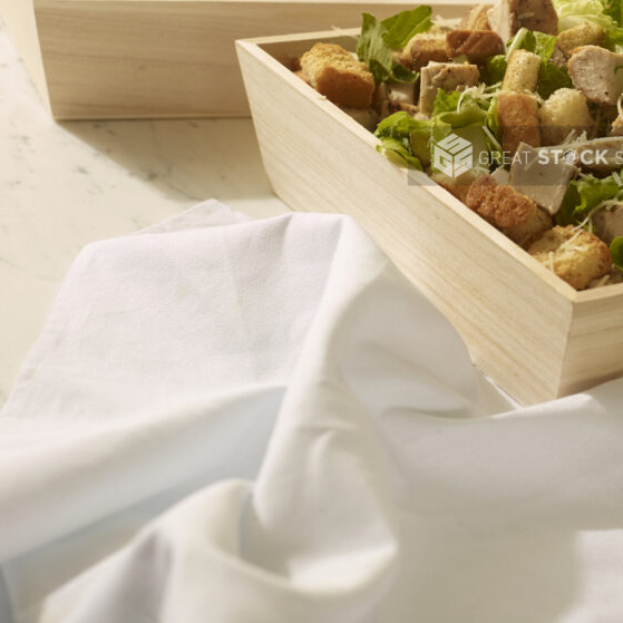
Camera distance of the golden crouton seen at (573, 254)? Around 71.1cm.
Could you estimate how far the wooden catering box with salad seen at (617, 184) is from the camera? Around 75.2cm.
Roughly how far is the wooden catering box with salad seen at (617, 184) from the golden crouton seen at (573, 254) in the actual scene? Around 5.3cm.
For this image, is the point at (233, 291) less than 40cm away from the camera? No.
How far apart, point to point, are the point at (233, 291) and the point at (470, 51)? Around 16.1cm.
Judging by depth only, is the point at (470, 51) nearer to the viewer than the point at (414, 336)? No.
Estimate the distance that separates the point at (414, 336) and the point at (262, 354). Around 6.0cm.
